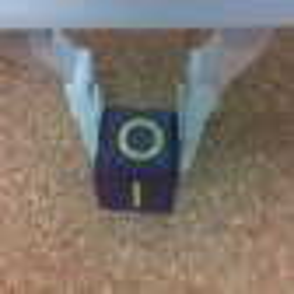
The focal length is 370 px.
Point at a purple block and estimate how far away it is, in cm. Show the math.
Pixel: (134, 169)
Edge pixels: (99, 157), (176, 162)
Apparent size = √((176 − 99)² + (162 − 157)²) = 77 px
True size ≈ 3.4 cm
Distance = focal length × true size ÷ apparent size = 370 × 3.4 ÷ 77 = 16.3 cm
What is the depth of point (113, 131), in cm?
16.9
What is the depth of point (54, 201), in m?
0.190
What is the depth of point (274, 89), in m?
0.211
